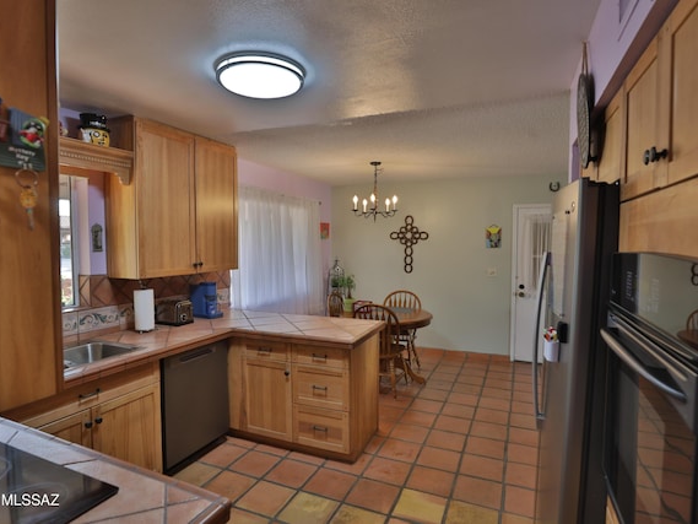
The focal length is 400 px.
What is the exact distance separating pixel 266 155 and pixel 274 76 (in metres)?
2.06

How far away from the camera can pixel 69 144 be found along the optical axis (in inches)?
86.3

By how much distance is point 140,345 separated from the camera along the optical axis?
2.38 metres

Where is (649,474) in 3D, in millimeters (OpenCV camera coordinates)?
(639, 451, 852)

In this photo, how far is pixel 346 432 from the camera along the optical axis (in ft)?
8.53

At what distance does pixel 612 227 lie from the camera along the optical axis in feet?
4.10

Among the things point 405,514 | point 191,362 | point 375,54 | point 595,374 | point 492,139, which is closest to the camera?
point 595,374

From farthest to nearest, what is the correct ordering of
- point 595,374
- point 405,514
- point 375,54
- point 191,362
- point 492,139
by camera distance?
1. point 492,139
2. point 191,362
3. point 405,514
4. point 375,54
5. point 595,374

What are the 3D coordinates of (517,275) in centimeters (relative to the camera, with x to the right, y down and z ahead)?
(208, 17, 495)

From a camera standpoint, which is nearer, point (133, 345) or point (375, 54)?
point (375, 54)

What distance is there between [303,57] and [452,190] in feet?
12.4

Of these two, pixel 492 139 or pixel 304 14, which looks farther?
pixel 492 139

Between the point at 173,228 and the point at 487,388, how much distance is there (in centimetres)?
327

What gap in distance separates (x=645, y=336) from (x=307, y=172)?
421cm

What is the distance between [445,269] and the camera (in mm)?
5284

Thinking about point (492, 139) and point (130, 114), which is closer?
point (130, 114)

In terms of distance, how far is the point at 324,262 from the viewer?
18.5ft

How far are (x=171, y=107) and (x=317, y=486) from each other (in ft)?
7.97

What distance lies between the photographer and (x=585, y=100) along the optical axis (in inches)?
60.1

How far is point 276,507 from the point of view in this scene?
2180mm

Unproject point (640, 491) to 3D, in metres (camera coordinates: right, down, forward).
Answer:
(0.65, 0.51, 0.90)

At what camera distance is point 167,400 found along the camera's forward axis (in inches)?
94.5

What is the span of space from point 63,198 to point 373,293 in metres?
3.99
